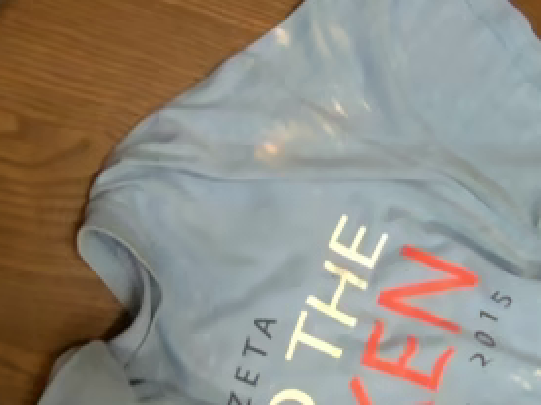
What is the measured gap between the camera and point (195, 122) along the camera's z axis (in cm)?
36.7

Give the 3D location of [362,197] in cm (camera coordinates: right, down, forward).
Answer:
(5.5, -0.2, 39.1)

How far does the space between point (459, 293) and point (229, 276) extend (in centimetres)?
14.8

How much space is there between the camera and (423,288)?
39.9 centimetres

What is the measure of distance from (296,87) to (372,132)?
0.055 m

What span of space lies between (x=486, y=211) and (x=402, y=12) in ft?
0.438

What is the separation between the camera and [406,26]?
405 mm

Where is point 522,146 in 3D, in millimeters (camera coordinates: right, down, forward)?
(160, -35, 423)

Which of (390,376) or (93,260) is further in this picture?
(390,376)

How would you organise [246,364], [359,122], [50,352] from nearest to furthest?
[50,352], [246,364], [359,122]

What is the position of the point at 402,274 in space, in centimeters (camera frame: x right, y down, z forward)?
(8.0, 4.5, 39.5)

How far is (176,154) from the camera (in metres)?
0.362

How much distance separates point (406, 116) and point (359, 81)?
3.7cm

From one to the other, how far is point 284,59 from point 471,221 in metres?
0.153

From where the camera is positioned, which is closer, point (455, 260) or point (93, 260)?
point (93, 260)

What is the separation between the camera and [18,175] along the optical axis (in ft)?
1.117

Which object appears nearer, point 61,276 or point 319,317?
point 61,276

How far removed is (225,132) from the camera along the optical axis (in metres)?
0.371

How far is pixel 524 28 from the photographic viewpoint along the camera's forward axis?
1.396 feet

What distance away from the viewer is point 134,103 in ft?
1.183

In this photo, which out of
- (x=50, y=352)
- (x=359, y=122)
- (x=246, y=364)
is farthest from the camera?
(x=359, y=122)

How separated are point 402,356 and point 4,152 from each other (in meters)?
0.261

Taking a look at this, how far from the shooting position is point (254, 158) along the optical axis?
375 mm
